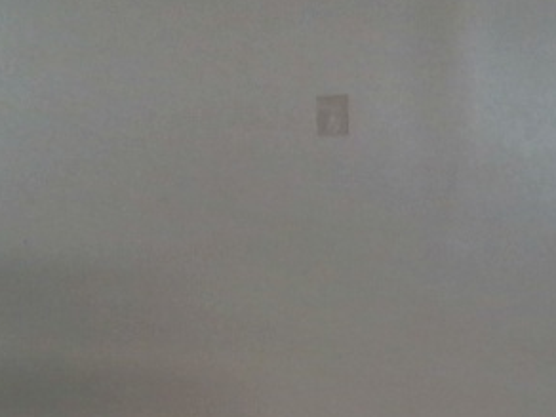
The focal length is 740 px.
sensor-to-spot at (145, 259) distance:
563 millimetres.
the spot at (334, 33) ↔ the spot at (381, 27) distance:
35 millimetres.
depth reading for the spot at (313, 8):
553 millimetres.
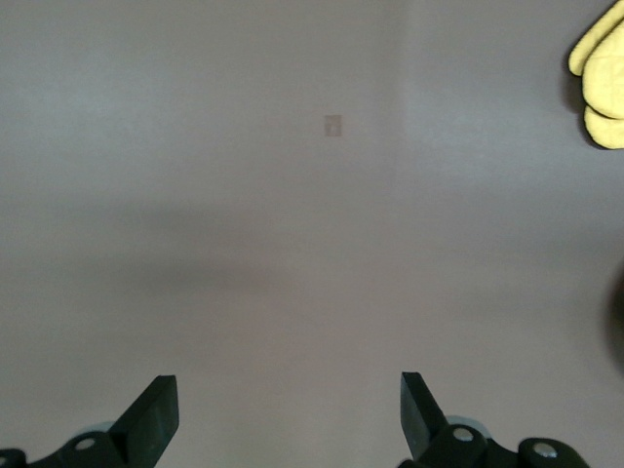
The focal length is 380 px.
sensor-to-spot at (367, 239) distance:
563 millimetres.
the spot at (576, 181) ↔ the spot at (364, 453) distance:
542 millimetres.
depth reading for the spot at (598, 390):
601 millimetres.
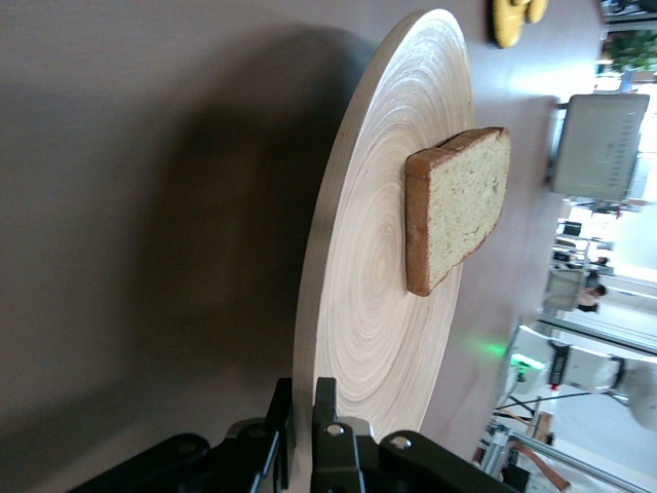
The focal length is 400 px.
sensor-to-spot at (222, 262) distance:
188 millimetres.
the spot at (110, 313) ↔ the spot at (66, 238) distance:
33 millimetres.
depth reading for the spot at (630, 150):
917 millimetres.
